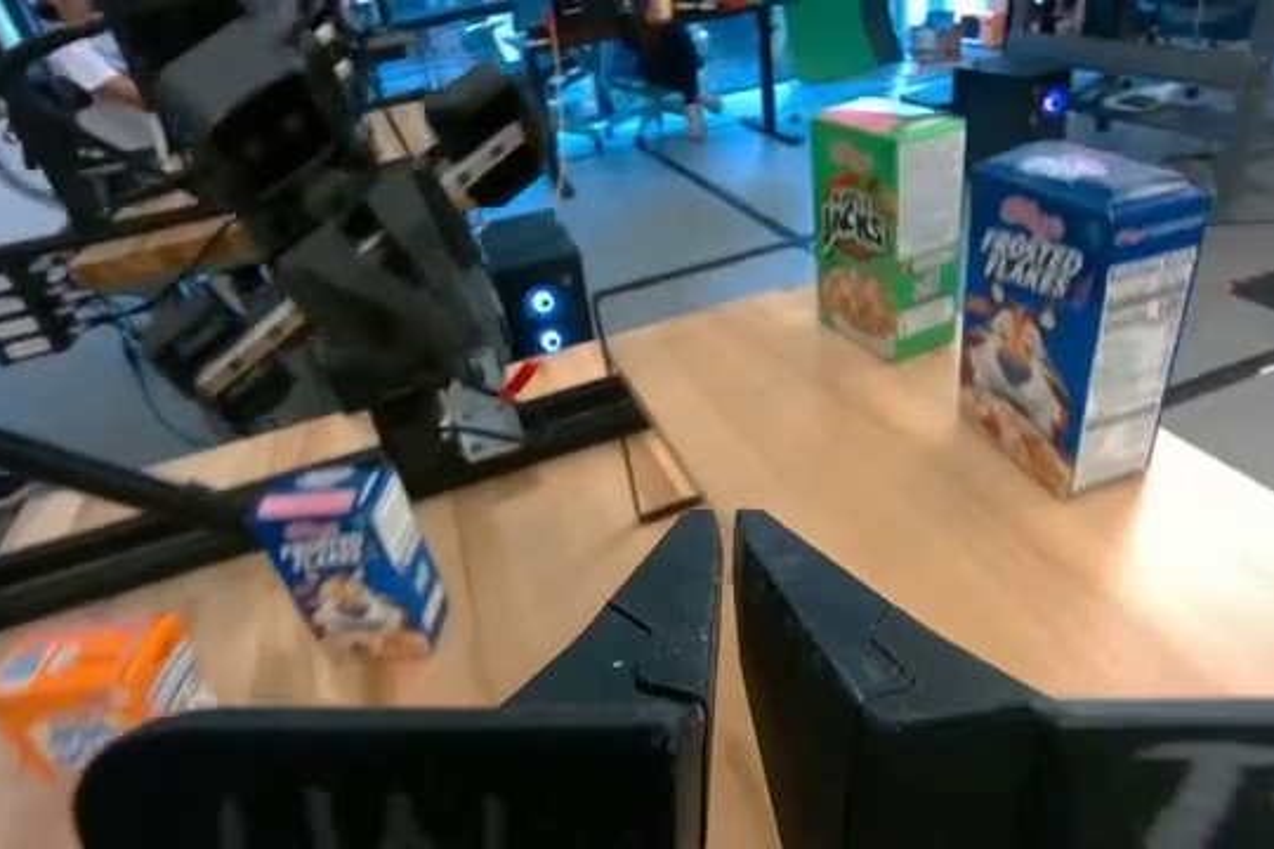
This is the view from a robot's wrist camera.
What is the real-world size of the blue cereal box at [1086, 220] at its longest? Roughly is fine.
13 centimeters

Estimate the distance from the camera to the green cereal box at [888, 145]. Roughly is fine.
35 centimeters

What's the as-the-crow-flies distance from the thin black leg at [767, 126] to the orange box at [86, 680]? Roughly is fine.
475 centimeters

